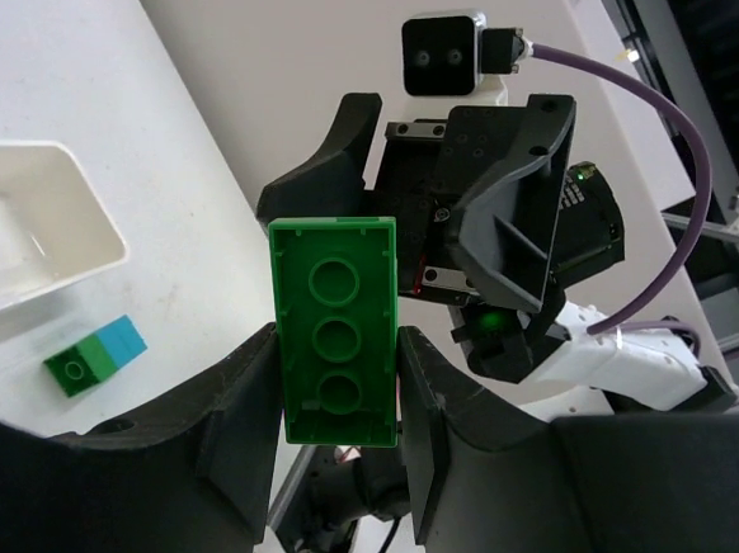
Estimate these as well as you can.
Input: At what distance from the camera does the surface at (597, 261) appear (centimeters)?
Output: 31.3 cm
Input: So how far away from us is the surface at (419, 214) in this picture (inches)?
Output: 9.7 in
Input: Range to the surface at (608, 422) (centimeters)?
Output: 3.4 cm
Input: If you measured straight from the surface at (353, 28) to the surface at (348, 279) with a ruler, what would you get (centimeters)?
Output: 71.0 cm
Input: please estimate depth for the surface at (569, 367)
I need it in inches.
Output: 15.4 in
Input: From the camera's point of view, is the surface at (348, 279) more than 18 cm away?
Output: no
